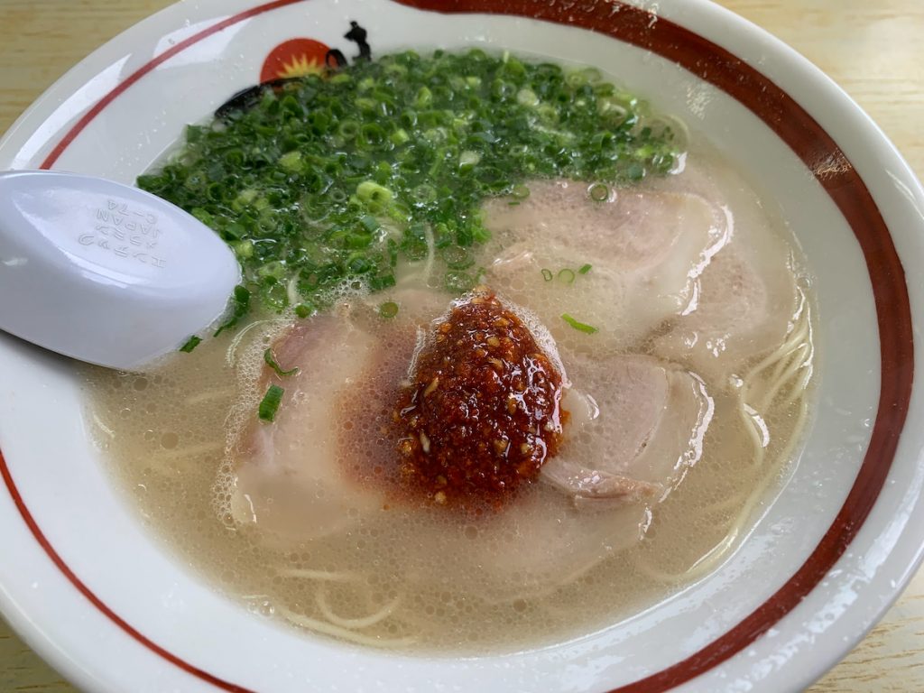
For my lab report, what is the width of the red chili oil?
a: 4.3 centimeters
b: 6.8 centimeters
=> a
The chopped green onion located at 396,167, length end to end?
a: 8.4 centimeters
b: 13.7 centimeters
=> b
Looking at this photo, what's the depth of the chopped green onion located at 396,167?
a: 17.5 centimeters
b: 36.0 centimeters
c: 12.2 centimeters
d: 25.1 centimeters
=> d
which one closer to camera, the red chili oil or the sliced pork chashu located at 614,249?
a: the red chili oil
b: the sliced pork chashu
=> a
